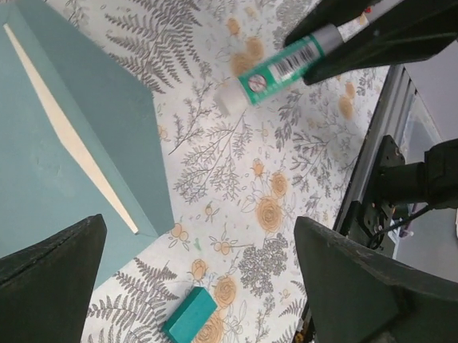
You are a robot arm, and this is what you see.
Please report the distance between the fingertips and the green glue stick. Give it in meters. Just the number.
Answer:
0.097
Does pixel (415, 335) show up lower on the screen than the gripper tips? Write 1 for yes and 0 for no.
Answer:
1
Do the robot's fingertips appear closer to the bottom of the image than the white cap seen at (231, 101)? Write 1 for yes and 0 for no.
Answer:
1
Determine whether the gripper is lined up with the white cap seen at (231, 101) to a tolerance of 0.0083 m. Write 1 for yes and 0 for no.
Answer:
0
